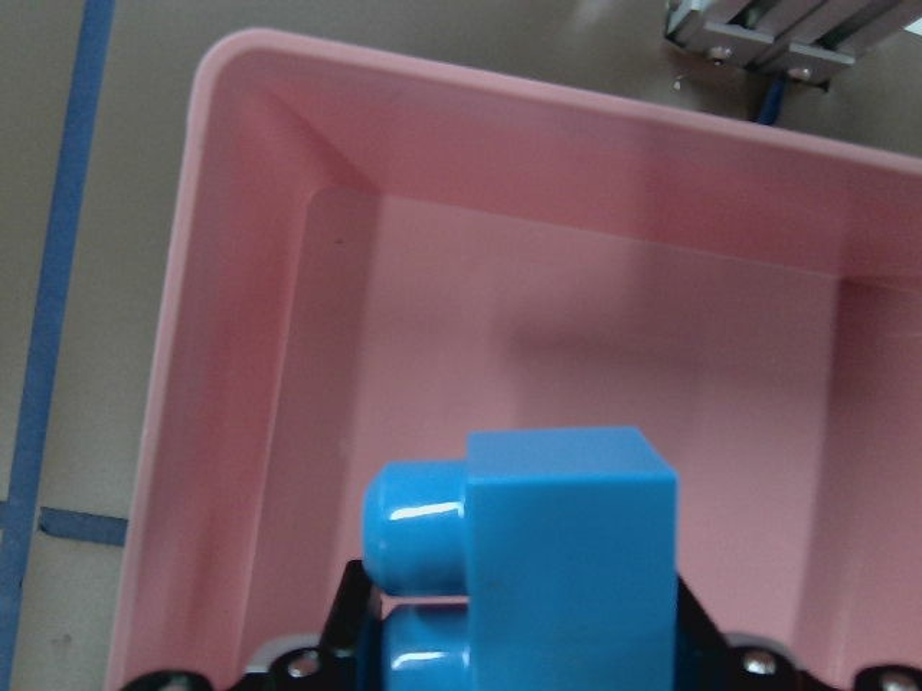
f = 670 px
Query: Homework: in the wrist camera image, how far above or below the gripper axis is the box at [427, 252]?
Result: 3.3 inches up
Query: What forward distance along the tool axis separates the fingertips from the box?
Result: 3.9 inches
Query: What's the left-right separation from the fingertips to the box?
Result: 1.1 inches to the left
